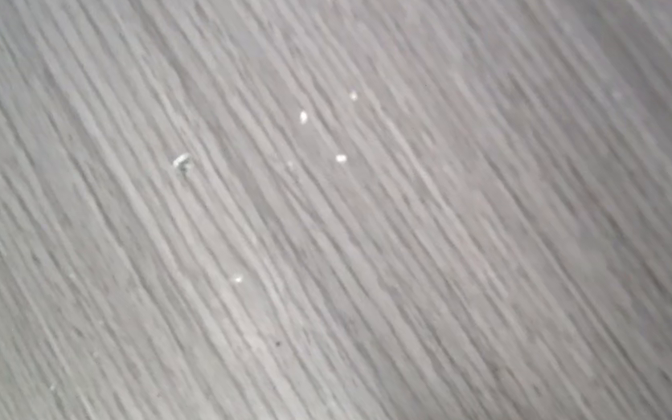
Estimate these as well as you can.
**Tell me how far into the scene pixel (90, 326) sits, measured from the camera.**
118mm

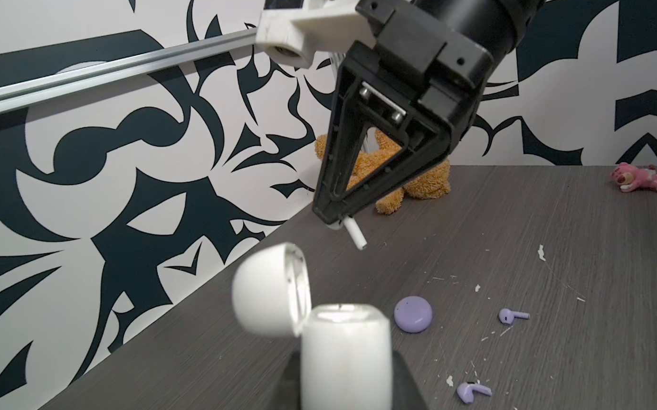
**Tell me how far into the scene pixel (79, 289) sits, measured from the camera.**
574mm

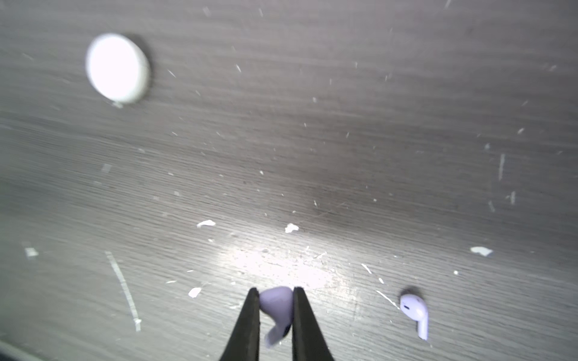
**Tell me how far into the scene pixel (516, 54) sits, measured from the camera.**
136mm

